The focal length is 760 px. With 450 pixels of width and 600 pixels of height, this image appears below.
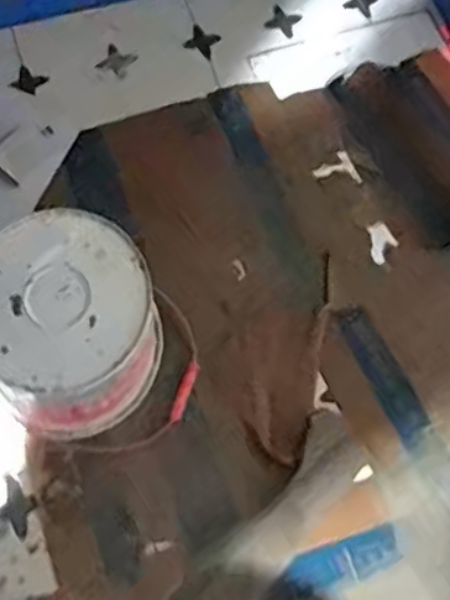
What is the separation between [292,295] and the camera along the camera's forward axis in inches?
59.46

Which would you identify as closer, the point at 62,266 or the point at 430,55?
the point at 62,266

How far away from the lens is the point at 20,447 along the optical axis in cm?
137.0

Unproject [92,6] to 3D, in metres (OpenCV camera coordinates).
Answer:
(-0.304, -0.664, 1.622)

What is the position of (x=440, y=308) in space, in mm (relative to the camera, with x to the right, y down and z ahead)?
(428, 8, 1558)

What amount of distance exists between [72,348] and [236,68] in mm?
818

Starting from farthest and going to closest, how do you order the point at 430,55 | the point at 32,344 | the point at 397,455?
the point at 430,55
the point at 397,455
the point at 32,344

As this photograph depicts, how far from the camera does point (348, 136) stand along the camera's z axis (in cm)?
164.2

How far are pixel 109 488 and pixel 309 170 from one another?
73.0cm

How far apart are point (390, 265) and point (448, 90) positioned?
45.1 centimetres

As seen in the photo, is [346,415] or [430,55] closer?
[346,415]

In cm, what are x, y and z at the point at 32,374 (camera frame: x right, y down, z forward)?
(-26.9, 9.7, 109.1)

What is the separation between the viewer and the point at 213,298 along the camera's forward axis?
1502mm

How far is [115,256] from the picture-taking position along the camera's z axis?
1.153 m

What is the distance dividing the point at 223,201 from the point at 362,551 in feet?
2.213

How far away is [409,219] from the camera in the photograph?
1626 mm

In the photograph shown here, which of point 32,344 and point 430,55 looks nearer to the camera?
point 32,344

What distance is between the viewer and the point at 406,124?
1.662 metres

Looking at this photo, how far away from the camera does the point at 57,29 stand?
1.592m

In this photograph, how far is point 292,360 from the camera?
147.0cm

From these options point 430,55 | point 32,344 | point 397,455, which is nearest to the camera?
point 32,344

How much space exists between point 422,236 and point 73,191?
73.7cm

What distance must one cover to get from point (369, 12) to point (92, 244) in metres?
0.964
